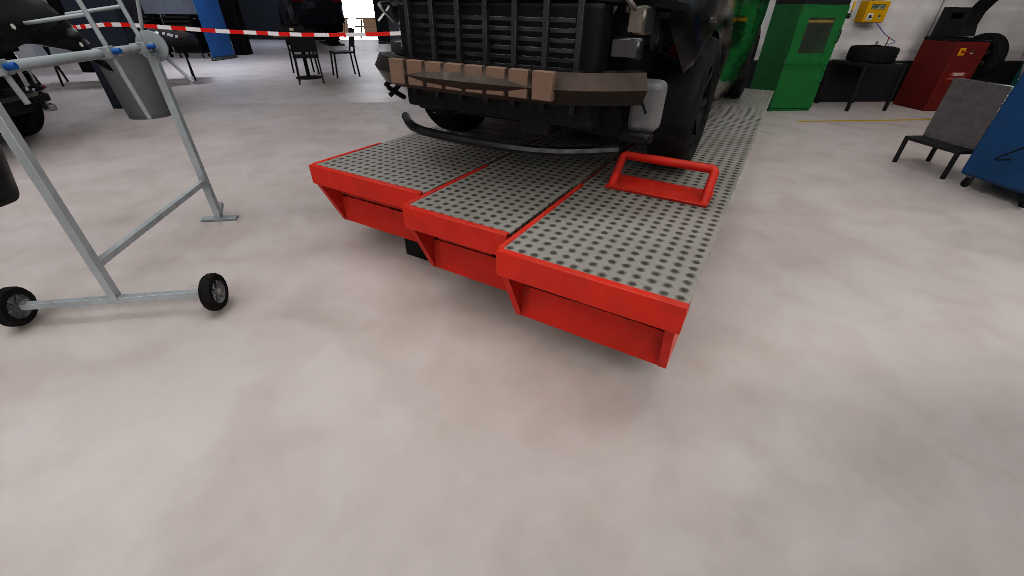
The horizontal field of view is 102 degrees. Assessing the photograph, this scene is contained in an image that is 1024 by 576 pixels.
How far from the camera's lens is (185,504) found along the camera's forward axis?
3.995ft

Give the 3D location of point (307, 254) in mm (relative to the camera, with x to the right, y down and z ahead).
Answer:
(-1206, -198, 2443)

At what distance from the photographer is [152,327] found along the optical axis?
1.878 metres

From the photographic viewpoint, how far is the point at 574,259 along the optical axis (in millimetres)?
1439

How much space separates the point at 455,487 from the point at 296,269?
1.621 m

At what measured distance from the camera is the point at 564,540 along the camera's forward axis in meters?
1.148

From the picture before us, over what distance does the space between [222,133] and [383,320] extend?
4273mm

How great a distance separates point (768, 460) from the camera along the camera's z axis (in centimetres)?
136.0

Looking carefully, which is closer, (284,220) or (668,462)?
(668,462)

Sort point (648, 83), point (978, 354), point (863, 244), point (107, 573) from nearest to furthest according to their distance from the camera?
point (107, 573) → point (648, 83) → point (978, 354) → point (863, 244)

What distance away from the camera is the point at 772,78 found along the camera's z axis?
234.88 inches

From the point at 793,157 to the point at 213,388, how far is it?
5.052m

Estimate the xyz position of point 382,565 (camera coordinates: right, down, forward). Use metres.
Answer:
(-0.341, 0.731, 1.091)

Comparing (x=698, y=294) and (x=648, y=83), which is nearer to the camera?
(x=648, y=83)

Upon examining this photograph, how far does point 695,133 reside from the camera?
2.267 meters

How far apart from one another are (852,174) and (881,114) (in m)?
3.504

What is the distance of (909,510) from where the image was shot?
1.229 m

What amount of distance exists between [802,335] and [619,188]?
3.506 ft

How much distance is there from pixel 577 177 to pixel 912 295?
1.858m

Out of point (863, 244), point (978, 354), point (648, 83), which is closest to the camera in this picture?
point (648, 83)

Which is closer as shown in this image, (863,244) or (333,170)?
(333,170)

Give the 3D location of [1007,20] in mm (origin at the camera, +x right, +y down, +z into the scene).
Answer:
(7628, -4118, 6377)

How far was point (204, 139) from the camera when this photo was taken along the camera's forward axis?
4468 millimetres
